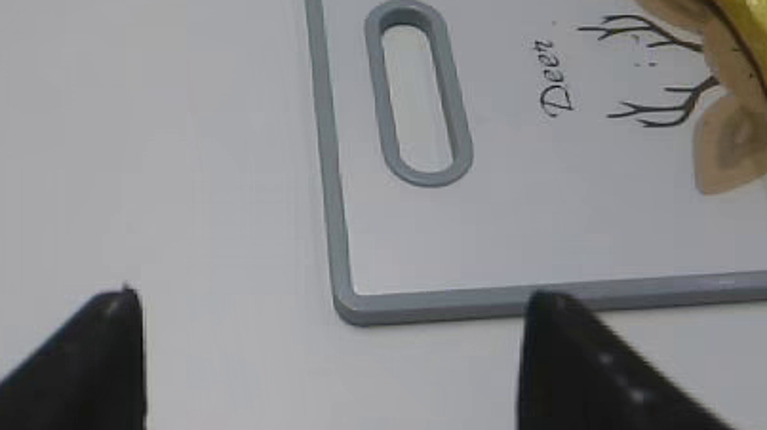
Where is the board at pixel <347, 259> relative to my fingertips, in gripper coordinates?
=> 1.0 cm to the right, 11.7 cm down and 23.7 cm forward
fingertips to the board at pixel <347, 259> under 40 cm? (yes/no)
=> yes
